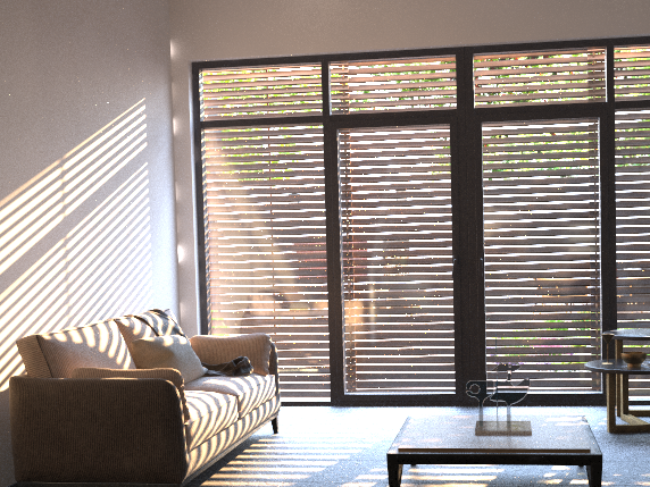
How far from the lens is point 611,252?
26.1 feet

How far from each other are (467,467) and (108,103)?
3.52 metres

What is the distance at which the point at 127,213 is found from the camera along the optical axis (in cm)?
741

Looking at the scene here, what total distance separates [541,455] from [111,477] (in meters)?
2.16

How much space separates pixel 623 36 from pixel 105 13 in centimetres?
394

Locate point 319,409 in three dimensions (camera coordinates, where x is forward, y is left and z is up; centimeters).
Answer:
(822, 4, -137)

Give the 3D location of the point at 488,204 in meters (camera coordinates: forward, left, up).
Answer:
(8.21, -1.33, 0.31)

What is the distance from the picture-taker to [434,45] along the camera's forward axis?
8.13m

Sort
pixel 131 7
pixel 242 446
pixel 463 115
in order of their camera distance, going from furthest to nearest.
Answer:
pixel 463 115 > pixel 131 7 > pixel 242 446

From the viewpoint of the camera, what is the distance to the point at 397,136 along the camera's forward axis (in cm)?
835

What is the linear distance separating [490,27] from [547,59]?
535 millimetres

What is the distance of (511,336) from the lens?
8.18 metres

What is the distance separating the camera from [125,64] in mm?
7496

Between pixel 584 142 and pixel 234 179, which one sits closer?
pixel 584 142

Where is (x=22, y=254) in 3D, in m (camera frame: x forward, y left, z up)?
(5.79, 1.72, -0.07)

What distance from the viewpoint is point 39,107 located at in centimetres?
608

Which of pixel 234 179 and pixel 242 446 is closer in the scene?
pixel 242 446

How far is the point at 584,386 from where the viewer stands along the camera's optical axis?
318 inches

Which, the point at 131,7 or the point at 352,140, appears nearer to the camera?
the point at 131,7

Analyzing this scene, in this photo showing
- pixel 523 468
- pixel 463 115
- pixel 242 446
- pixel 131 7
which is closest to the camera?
pixel 523 468

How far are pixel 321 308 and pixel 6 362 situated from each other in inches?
133

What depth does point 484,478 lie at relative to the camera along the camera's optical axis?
5.57 m

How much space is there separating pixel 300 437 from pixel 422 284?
194 cm
